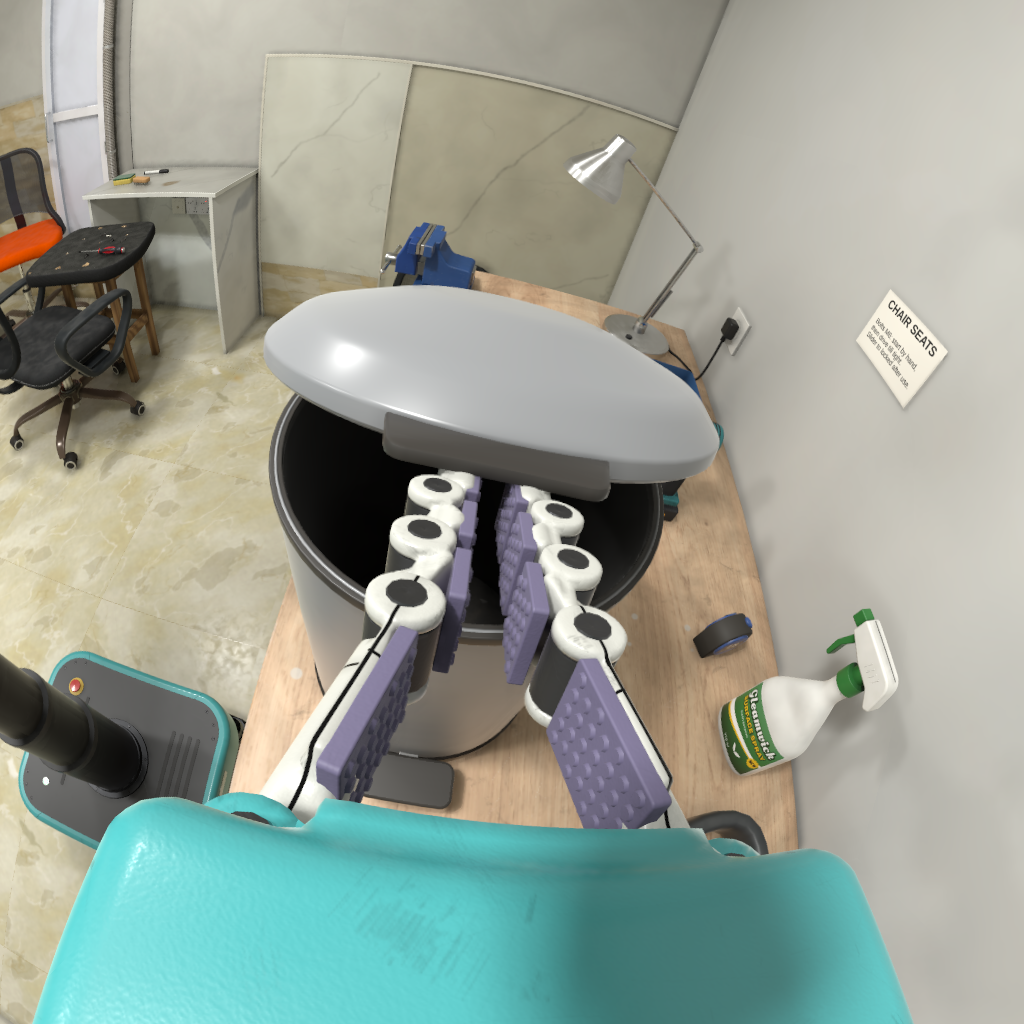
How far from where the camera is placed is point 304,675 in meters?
0.52

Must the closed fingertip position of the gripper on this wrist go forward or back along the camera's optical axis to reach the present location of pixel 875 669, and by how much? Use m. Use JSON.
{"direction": "forward", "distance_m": 0.238}

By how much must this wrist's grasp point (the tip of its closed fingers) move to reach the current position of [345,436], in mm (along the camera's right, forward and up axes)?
(-125, 239, 62)

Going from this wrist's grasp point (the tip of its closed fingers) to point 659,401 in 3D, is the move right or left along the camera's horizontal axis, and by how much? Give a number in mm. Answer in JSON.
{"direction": "right", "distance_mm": 67}

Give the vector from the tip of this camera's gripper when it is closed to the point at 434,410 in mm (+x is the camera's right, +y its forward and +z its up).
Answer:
(-18, 13, 35)

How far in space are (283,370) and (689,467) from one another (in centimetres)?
16.8

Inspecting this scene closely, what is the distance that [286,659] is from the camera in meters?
0.53

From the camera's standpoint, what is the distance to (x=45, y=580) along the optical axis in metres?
1.22

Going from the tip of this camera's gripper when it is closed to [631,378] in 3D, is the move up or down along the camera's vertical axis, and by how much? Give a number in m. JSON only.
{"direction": "up", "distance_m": 0.059}

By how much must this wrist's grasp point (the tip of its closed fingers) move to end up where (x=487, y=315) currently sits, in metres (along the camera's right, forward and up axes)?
(-0.004, 0.058, 0.087)

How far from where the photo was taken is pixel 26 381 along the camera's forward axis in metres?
1.18

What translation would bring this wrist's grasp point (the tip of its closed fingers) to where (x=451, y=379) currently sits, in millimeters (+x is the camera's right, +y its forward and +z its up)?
(-14, 17, 47)

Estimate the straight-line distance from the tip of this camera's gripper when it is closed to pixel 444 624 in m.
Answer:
0.06

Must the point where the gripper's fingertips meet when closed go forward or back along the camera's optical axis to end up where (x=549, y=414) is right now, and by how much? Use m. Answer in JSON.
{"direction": "forward", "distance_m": 0.020}

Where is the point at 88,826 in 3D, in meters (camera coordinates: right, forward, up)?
(-0.959, 0.716, -0.712)

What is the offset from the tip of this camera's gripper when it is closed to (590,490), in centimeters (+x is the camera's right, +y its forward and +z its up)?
(3.0, 0.0, 0.9)

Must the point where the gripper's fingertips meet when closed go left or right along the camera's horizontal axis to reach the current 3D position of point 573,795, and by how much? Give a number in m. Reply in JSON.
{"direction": "right", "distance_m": 0.018}

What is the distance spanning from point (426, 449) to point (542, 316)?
0.408 feet

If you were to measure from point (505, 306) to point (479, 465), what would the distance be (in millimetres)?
123

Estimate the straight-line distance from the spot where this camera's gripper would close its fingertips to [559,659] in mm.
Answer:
64
